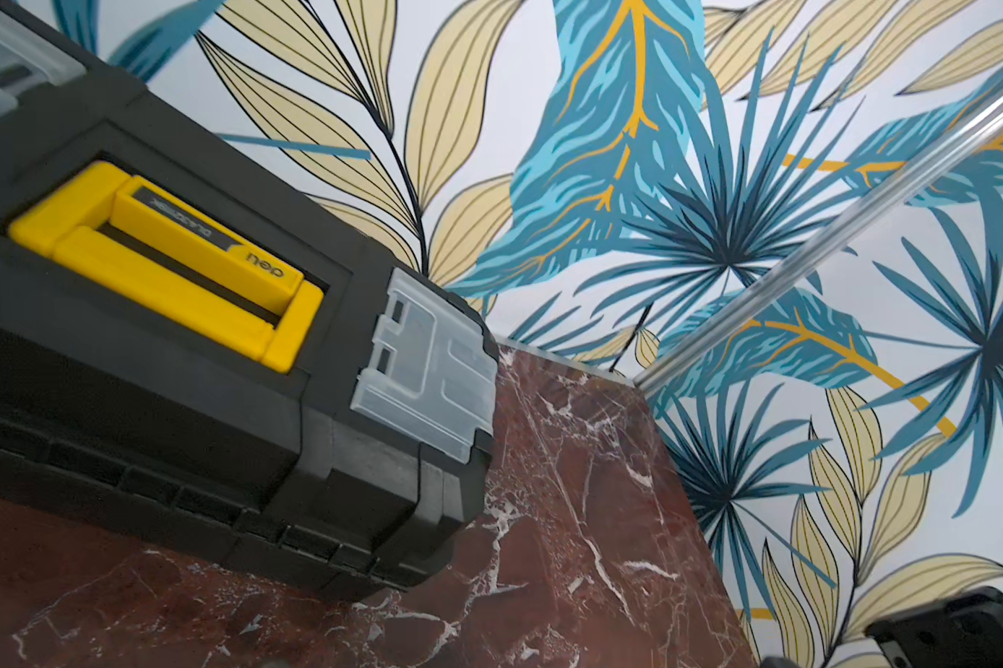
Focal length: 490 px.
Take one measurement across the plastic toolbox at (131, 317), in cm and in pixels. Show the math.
Real size ≈ 23.7 cm
Edges: (72, 517), (190, 120)
Apparent size = √((190 - 72)² + (517 - 120)²) = 414 px
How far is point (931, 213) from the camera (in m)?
0.714
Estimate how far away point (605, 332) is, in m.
0.867
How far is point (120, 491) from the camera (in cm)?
25.1
